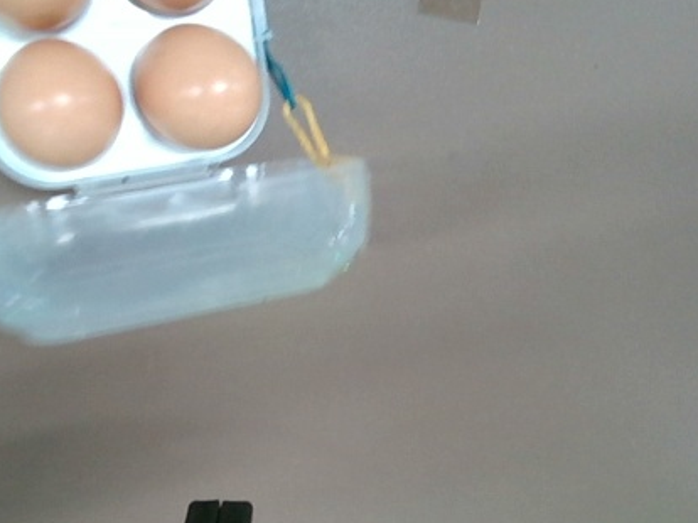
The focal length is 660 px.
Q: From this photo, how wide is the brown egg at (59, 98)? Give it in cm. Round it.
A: It's about 4 cm across.
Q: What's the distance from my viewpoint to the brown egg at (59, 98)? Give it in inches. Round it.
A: Somewhere near 8 in.
